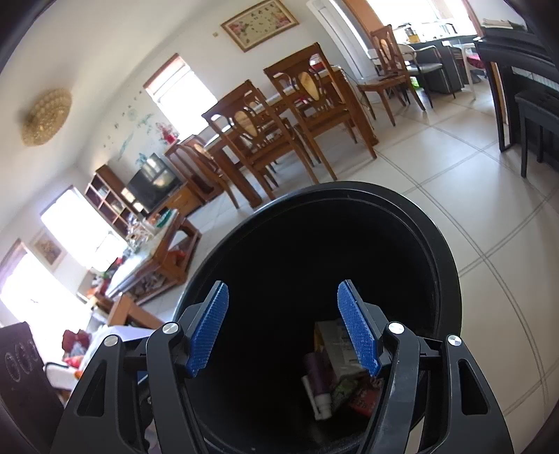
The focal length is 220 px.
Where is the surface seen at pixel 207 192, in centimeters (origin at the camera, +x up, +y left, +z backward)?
(67.5, 119.1, -334.6)

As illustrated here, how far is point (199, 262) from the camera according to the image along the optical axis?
6.704ft

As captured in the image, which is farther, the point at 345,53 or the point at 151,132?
the point at 151,132

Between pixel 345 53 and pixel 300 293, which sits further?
pixel 345 53

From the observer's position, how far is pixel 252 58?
2.422m

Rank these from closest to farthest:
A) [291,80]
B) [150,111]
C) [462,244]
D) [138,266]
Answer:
1. [462,244]
2. [291,80]
3. [138,266]
4. [150,111]

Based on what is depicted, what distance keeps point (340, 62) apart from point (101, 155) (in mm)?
4660

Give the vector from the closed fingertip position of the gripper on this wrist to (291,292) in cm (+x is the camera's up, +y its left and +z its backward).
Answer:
(-4.4, -1.4, -16.1)

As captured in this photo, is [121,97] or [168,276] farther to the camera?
[121,97]

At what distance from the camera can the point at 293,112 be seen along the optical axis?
1.354 m

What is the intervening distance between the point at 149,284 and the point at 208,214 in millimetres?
1221

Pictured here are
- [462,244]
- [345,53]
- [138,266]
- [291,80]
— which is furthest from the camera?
[345,53]

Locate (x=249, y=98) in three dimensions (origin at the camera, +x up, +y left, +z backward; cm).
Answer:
(96.1, 22.2, -131.1)

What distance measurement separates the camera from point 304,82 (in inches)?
47.59

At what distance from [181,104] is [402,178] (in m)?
3.379

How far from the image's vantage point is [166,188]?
332.2cm

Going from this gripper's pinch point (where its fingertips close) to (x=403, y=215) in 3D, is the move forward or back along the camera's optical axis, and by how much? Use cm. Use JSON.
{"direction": "forward", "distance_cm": 3.1}

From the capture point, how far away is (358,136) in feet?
6.456

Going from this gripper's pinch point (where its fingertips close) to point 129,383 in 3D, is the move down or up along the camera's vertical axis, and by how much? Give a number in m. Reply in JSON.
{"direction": "down", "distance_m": 0.018}

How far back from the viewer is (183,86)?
8.584ft

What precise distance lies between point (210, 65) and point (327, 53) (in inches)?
69.92

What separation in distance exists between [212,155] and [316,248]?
1853 millimetres

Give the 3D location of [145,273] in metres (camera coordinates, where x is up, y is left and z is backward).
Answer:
(-0.389, 1.341, -1.827)

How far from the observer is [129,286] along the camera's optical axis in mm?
1973

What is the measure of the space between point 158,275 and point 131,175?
101.78 inches

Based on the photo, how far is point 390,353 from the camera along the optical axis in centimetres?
6.4

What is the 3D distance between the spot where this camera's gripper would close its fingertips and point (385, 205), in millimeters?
121
